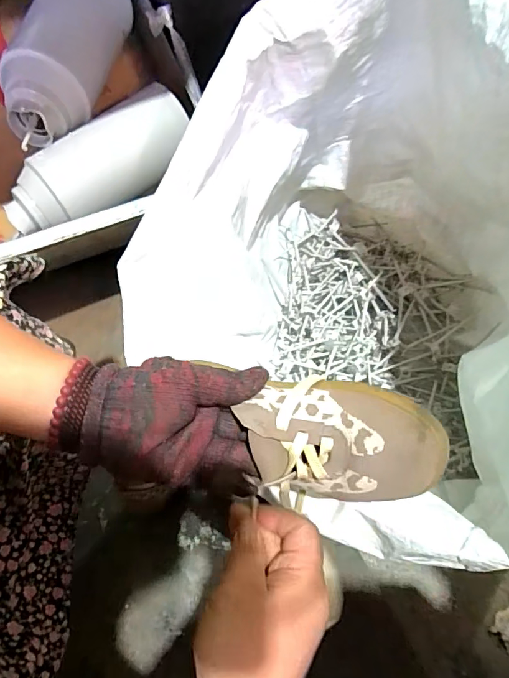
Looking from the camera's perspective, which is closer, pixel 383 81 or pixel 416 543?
pixel 416 543

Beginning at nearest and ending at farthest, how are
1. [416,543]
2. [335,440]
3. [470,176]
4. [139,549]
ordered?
[335,440] < [416,543] < [139,549] < [470,176]

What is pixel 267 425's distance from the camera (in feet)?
1.03

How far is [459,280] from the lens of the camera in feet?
3.41

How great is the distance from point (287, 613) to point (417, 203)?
1.06 metres

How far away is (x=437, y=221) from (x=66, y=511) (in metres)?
0.99

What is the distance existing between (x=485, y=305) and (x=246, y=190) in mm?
560

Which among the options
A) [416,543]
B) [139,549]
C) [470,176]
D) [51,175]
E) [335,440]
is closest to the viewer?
[335,440]

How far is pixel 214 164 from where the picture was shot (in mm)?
698

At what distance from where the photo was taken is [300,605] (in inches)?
8.87

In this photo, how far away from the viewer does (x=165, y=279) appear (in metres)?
0.70

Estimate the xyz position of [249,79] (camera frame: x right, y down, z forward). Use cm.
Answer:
(-1.0, -37.9, 68.0)

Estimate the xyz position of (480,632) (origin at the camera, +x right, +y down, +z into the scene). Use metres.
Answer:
(0.383, 0.500, 0.726)

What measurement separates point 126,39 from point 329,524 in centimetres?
93.2

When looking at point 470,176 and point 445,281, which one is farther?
point 445,281

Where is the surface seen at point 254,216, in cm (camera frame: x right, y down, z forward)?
(-0.3, -23.1, 86.5)

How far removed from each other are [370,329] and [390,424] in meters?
0.73

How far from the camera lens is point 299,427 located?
318 millimetres

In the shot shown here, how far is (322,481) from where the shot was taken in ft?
1.13

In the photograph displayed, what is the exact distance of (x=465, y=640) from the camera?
2.367ft

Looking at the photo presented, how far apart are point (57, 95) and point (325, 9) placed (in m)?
0.44

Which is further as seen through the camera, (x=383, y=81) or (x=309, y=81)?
(x=383, y=81)

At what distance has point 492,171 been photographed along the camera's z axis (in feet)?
2.40
